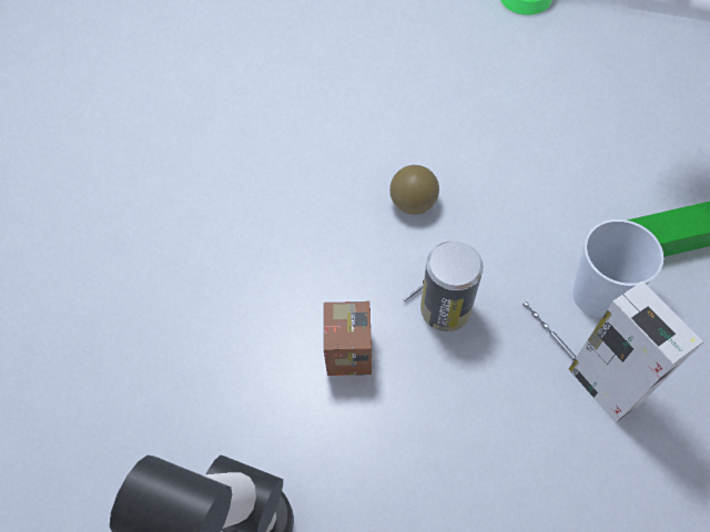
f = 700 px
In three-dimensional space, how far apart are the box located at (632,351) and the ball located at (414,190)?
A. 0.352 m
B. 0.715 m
A

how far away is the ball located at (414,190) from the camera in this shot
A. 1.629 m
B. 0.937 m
B

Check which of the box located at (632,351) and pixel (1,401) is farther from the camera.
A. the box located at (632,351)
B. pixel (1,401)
B

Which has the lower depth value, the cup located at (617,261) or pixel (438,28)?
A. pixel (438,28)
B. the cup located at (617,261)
B

